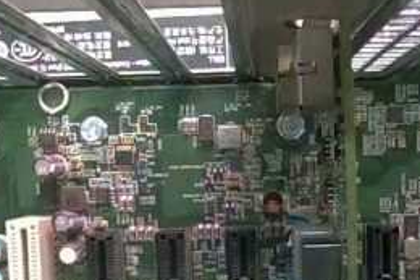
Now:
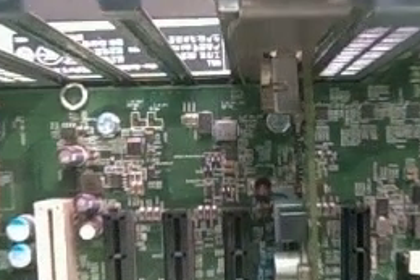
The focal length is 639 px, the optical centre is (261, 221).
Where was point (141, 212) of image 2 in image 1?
[131, 232]
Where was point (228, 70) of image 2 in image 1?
[233, 67]
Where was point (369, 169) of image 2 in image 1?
[396, 181]
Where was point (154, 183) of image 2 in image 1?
[146, 198]
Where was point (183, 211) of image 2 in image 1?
[180, 230]
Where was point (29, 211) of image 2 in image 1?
[1, 230]
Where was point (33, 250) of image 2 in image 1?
[5, 275]
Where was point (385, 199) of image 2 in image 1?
[415, 217]
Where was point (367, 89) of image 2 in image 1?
[394, 89]
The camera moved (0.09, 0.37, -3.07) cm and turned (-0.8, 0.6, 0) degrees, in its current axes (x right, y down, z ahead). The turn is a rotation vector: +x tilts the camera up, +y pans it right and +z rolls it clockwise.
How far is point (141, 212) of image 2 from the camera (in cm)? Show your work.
Match in image 1: (131, 232)
Lens distortion: small
Corrected for the turn = (131, 232) rotated by (0.8, -0.6, 0) degrees = (124, 223)
Disparity in x = 124 - 141 = -17 px
Pixels from centre = 124 - 261 = -137 px
Depth = (focal length * move right - pixels from centre * move ahead) / disparity = (639 * 0.09 - (-137) * (-3.07)) / (-17) = (57.51 - 420.59) / (-17) = -363.08 / (-17) = 21.4 cm
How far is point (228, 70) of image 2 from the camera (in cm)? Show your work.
Match in image 1: (233, 67)
Lens distortion: small
Corrected for the turn = (233, 67) rotated by (0.8, -0.6, 0) degrees = (226, 57)
Disparity in y = 57 - 70 = -13 px
Pixels from centre = 57 - 221 = -164 px
Depth = (focal length * move down - pixels from centre * move ahead) / disparity = (639 * 0.37 - (-164) * (-3.07)) / (-13) = (236.43 - 503.48) / (-13) = -267.05 / (-13) = 20.5 cm
